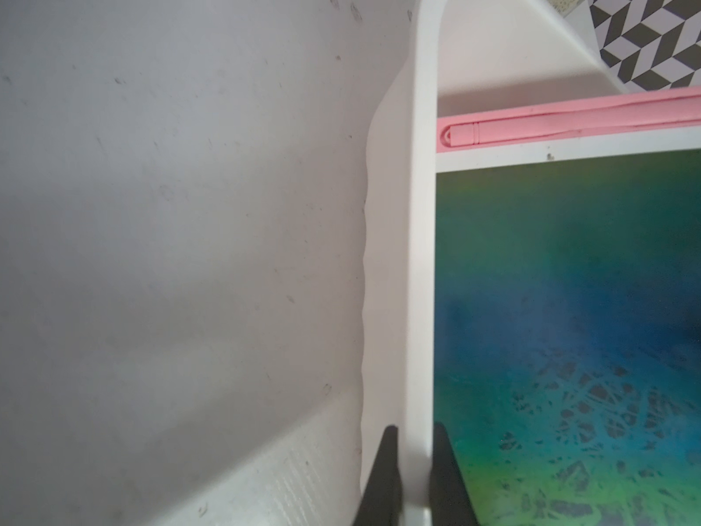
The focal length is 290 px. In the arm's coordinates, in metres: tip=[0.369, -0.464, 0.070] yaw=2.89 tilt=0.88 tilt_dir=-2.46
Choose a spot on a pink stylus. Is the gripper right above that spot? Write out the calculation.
Pink stylus: pixel (693, 108)
Spot straight below the gripper: (328, 413)
Error right in the picture ≈ 0.082 m
Error up in the picture ≈ 0.107 m
Picture right, in the arm's axes = (cos(yaw), sin(yaw)) = (cos(2.89), sin(2.89)) = (-0.969, 0.249)
Picture up, in the arm's axes = (-sin(yaw), cos(yaw)) = (-0.249, -0.969)
Move = error right * picture right + error up * picture up = 0.082 * (-0.969, 0.249) + 0.107 * (-0.249, -0.969) = (-0.106, -0.083) m
Goal = tip + move = (0.369, -0.464) + (-0.106, -0.083) = (0.263, -0.547) m
Distance to move = sqrt((-0.106)^2 + (-0.083)^2) = 0.135 m
Lined up (within 0.02 m)? 0.135 >= 0.02, so no
